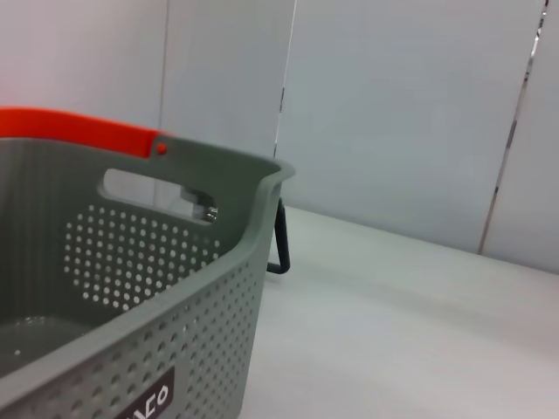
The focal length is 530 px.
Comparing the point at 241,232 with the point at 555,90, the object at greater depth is the point at 555,90.
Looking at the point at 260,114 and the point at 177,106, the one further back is the point at 260,114.
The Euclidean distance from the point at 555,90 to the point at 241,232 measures 64 centimeters.
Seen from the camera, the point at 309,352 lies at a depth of 51 centimeters.
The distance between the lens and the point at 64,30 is 48 centimeters.
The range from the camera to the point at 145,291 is 45 centimeters.
